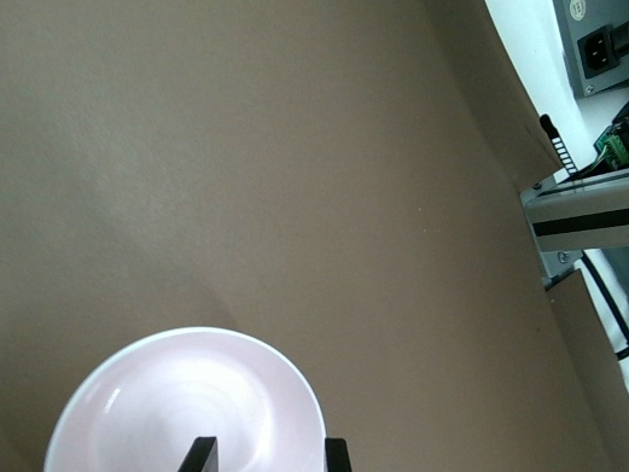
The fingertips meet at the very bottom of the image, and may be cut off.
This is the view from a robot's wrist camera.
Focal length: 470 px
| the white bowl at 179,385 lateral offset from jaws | Left: 5.0 centimetres |
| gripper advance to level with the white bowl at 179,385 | 7.2 centimetres |
